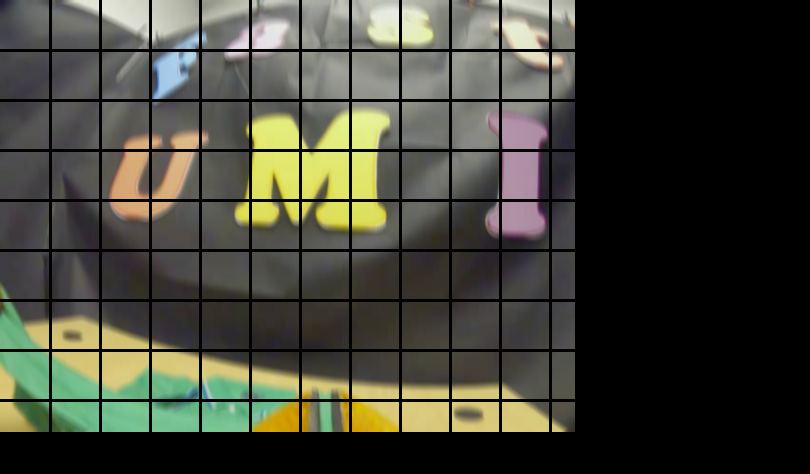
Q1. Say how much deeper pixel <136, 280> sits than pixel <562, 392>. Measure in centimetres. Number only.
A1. 41.0

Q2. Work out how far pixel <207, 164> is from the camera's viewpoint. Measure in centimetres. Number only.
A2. 77.6

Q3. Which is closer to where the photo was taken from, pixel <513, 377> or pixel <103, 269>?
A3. pixel <513, 377>

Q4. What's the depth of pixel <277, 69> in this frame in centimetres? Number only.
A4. 80.0

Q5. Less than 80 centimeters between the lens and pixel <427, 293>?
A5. yes

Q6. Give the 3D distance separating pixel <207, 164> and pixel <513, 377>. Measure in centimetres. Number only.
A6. 94.0

